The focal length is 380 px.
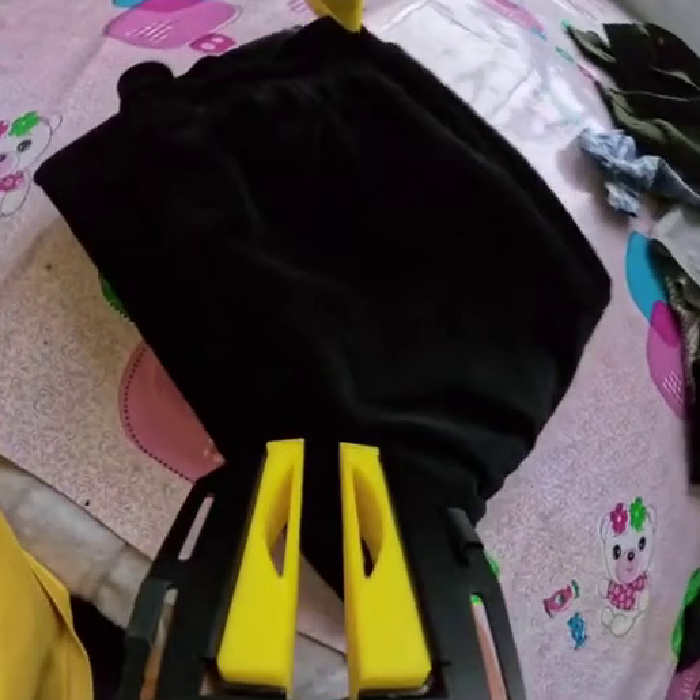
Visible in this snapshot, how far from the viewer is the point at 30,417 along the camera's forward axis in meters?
0.182

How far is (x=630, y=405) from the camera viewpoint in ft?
1.087

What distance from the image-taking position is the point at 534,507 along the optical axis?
267 mm

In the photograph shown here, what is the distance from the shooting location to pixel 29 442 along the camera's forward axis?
0.179m

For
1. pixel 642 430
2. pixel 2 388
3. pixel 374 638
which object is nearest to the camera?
pixel 374 638

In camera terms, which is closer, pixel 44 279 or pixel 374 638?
pixel 374 638

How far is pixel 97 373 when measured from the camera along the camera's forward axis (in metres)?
0.207

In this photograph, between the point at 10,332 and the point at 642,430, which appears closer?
the point at 10,332

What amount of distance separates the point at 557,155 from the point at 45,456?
56.3 centimetres

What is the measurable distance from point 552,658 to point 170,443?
365 mm

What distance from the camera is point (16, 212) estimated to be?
22.3 cm

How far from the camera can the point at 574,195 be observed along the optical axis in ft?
1.254

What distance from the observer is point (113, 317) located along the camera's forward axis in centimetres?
21.8

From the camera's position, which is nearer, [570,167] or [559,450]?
[559,450]

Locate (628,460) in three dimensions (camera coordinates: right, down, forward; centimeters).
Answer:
(28.3, 9.2, 31.5)

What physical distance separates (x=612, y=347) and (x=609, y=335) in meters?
0.013

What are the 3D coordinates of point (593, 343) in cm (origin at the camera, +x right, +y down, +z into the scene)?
(23.4, -1.8, 33.2)

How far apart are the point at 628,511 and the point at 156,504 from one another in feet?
1.371

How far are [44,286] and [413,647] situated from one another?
0.286 metres

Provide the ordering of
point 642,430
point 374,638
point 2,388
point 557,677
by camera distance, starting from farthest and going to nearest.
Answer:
point 642,430, point 557,677, point 2,388, point 374,638

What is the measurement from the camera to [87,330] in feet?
0.687

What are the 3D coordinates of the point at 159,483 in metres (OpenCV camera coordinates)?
(-0.113, 0.075, 0.197)

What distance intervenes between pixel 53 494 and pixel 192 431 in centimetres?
10.1
